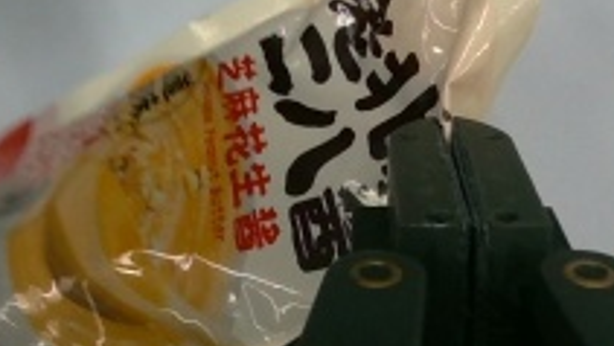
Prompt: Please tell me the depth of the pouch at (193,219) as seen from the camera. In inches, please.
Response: about 4.7 inches

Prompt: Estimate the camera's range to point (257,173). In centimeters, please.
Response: about 12.3 centimeters

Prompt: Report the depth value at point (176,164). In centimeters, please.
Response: about 12.4 centimeters

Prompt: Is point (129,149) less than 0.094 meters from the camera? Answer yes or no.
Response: no

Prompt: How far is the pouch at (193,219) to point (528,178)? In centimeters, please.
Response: about 6.1 centimeters

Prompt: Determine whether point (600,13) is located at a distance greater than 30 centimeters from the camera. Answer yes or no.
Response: no

